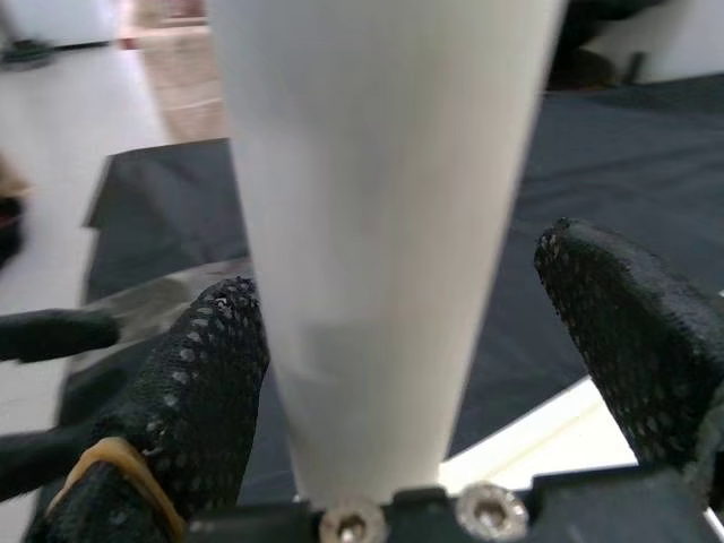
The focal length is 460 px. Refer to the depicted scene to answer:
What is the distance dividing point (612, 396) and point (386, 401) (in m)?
0.037

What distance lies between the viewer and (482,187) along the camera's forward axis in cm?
6.1

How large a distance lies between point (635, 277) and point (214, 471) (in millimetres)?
70

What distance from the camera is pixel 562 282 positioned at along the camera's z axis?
3.54 inches

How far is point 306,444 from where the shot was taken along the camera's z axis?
86mm

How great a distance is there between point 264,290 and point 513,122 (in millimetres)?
42

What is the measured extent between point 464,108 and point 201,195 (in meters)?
0.399

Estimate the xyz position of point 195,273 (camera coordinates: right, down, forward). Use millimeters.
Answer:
(-124, 5, 336)

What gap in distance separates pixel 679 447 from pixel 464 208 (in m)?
0.042

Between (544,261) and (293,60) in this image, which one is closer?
(293,60)

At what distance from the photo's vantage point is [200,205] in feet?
1.329

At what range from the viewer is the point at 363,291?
0.207 ft

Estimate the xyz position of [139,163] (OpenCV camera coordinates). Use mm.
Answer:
(-222, -102, 453)

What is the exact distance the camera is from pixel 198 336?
74mm

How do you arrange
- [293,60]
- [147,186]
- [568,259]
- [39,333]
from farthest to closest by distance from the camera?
[147,186], [39,333], [568,259], [293,60]

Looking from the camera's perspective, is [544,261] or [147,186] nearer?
[544,261]

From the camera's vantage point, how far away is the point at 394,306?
0.065 meters

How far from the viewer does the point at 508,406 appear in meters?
0.269

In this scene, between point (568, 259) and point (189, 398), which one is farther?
point (568, 259)

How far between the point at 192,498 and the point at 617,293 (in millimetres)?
70

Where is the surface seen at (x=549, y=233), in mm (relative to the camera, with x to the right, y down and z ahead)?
(39, -7, 95)

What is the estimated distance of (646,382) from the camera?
0.066 metres

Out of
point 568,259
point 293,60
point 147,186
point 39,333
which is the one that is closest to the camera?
point 293,60
